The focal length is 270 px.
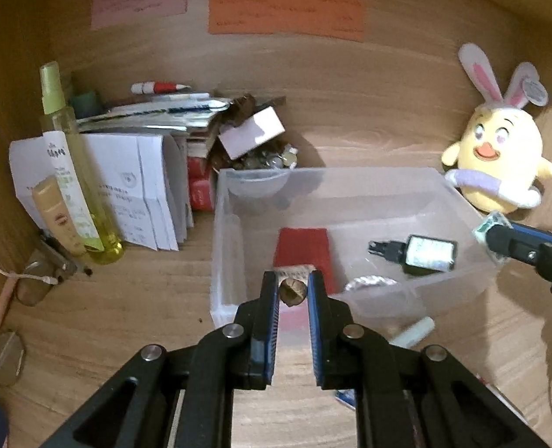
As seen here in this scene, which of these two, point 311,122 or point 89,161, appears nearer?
point 89,161

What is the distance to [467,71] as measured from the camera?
0.976 feet

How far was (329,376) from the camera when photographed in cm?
6.5

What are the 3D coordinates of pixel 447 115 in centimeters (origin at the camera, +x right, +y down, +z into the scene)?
(29.0, -18.3, 35.9)

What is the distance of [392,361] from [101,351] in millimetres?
237

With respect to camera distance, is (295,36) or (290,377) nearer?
(290,377)

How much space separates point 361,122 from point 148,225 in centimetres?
32.4

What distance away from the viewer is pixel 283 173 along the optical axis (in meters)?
0.27

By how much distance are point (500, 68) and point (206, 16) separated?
49.1 centimetres

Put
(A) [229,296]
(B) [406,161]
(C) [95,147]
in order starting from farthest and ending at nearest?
(B) [406,161], (C) [95,147], (A) [229,296]

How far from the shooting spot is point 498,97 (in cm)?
28.2

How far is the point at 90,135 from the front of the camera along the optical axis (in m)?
0.20

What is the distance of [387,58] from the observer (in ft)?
1.00

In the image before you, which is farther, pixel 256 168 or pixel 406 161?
pixel 406 161

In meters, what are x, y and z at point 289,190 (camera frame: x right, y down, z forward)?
(0.014, -0.035, 0.283)

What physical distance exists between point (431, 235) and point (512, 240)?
0.608ft

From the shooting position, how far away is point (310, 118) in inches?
14.21

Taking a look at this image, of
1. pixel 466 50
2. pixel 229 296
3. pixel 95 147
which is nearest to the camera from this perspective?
pixel 229 296

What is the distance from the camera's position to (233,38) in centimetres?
28.1

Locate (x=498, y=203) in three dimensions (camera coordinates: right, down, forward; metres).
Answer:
(0.322, -0.026, 0.288)

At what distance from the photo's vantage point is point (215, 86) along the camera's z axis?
320mm

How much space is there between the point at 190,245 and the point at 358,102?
300 mm

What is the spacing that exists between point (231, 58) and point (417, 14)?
276mm
